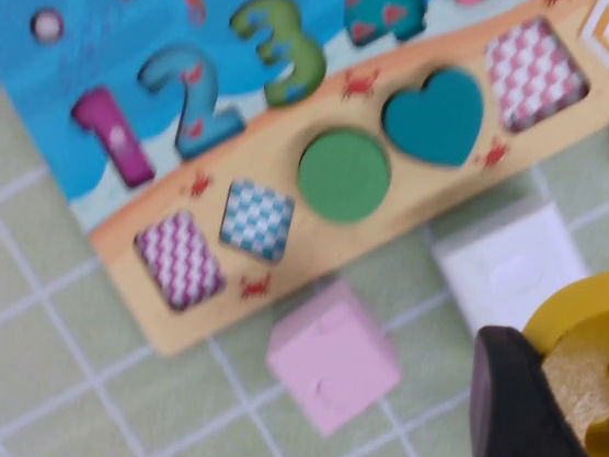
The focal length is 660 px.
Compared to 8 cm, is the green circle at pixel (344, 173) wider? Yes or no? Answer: No
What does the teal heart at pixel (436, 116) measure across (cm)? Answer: Close to 3.6 cm.
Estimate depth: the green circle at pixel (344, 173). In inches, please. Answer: Close to 9.8 in.
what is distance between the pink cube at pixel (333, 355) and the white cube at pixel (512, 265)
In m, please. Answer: About 0.071 m apart.
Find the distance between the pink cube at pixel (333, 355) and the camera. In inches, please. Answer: Estimated at 9.2 in.
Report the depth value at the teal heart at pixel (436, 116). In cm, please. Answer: I'd say 24.7 cm.
